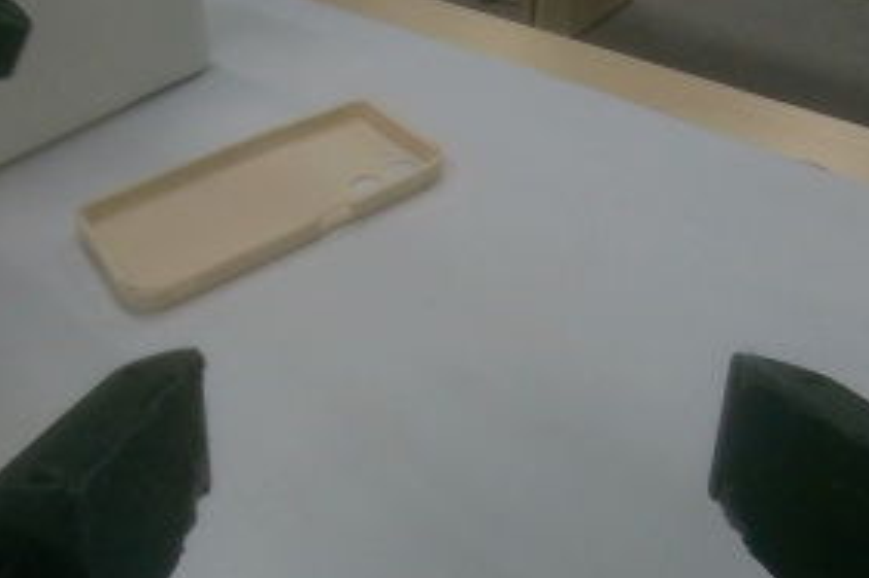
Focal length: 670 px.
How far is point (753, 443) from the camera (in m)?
0.088
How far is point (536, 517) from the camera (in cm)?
21.7
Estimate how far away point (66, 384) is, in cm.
25.8
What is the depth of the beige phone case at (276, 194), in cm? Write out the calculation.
Physical size ≈ 17.2 cm
Edges: (99, 267), (419, 136)
Size in the image = √((419 − 99)² + (267 − 136)²) = 346 px
Depth = focal length × physical size / size in the image = 670 × 17.2 / 346 = 33.3 cm
